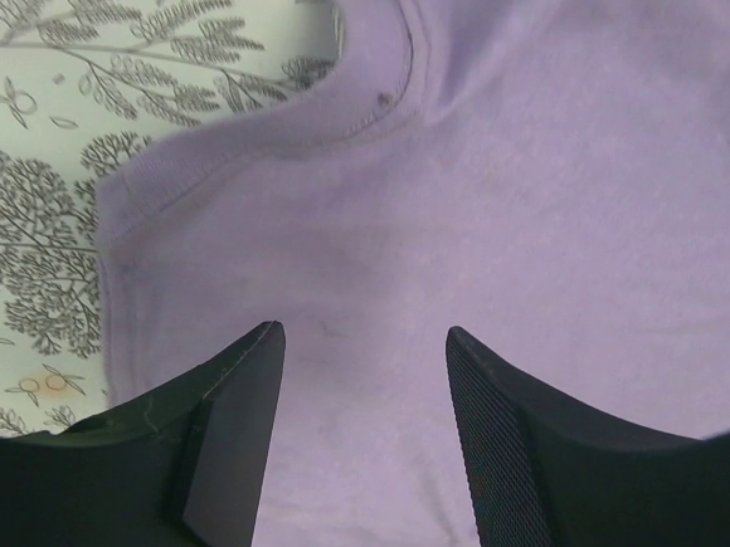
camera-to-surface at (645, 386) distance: 0.230 m
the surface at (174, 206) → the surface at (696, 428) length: 0.268 m
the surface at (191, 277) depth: 0.169 m
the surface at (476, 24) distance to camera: 0.150 m
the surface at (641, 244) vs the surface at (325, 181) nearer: The surface at (325, 181)
